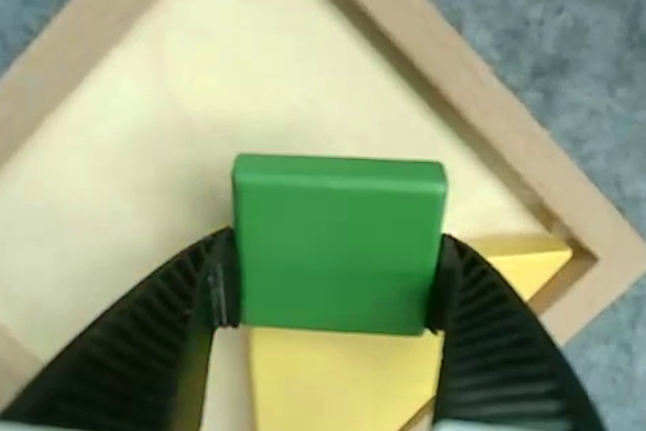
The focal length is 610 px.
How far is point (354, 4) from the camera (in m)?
0.119
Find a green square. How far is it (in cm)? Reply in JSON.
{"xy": [335, 233], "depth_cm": 10.7}
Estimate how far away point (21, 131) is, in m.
0.118
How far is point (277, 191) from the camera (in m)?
0.104
